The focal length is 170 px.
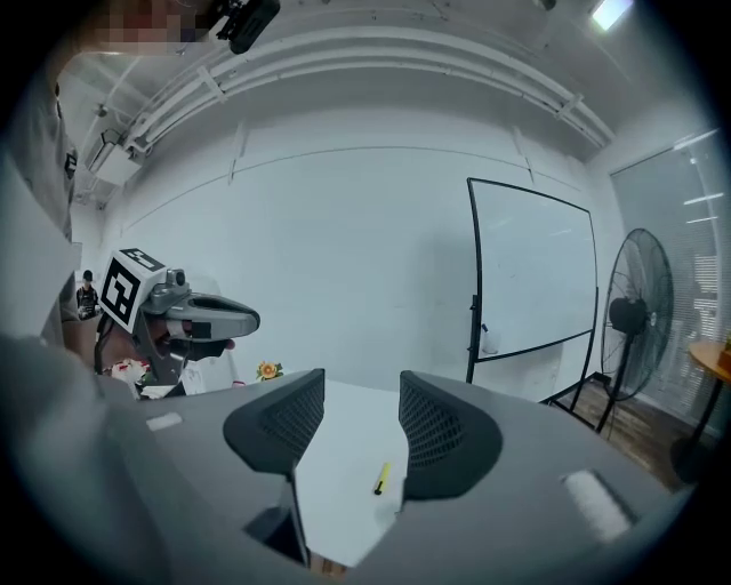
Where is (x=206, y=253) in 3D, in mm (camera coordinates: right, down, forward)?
(-1267, -292, 1068)

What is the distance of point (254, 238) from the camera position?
1.042 m

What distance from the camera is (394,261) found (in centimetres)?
99.9

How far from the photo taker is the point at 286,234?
1029 mm

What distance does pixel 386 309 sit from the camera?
101.1 centimetres

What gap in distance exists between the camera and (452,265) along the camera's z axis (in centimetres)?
97.9

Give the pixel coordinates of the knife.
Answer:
(380,479)

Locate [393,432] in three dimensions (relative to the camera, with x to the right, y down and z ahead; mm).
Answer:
(88, 445, 443)

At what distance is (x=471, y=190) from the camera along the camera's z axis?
674 mm

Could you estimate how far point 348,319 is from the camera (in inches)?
40.33

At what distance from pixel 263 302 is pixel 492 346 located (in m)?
1.332

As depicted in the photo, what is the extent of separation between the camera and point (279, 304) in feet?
3.436

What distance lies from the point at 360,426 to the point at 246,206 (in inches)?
57.79

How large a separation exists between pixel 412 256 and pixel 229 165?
1660 mm

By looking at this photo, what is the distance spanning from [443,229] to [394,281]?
0.451 metres
